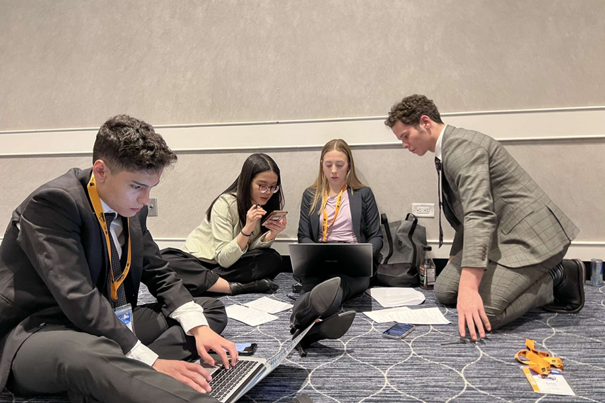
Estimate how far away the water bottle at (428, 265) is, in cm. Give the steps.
Edge pixels: (427, 245), (427, 289)
True size ≈ 29.4 cm
Size in pixels = 289 - 245 = 44 px
Focal length ≈ 440 px
Depth = focal length × true size / size in pixels = 440 × 29.4 / 44 = 294.0 cm
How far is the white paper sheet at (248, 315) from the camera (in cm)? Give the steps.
Edge pixels: (226, 306), (273, 320)
True size ≈ 28.3 cm
Size in pixels = √((273 - 226)² + (320 - 306)²) = 49 px
Depth = focal length × true size / size in pixels = 440 × 28.3 / 49 = 254.1 cm
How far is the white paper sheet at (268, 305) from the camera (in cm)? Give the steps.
Edge pixels: (244, 304), (292, 306)
True size ≈ 30.2 cm
Size in pixels = √((292 - 244)² + (306 - 304)²) = 48 px
Depth = focal length × true size / size in pixels = 440 × 30.2 / 48 = 276.8 cm
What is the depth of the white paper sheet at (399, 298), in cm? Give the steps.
Edge pixels: (371, 297), (425, 297)
True size ≈ 33.7 cm
Size in pixels = 425 - 371 = 54 px
Depth = focal length × true size / size in pixels = 440 × 33.7 / 54 = 274.6 cm
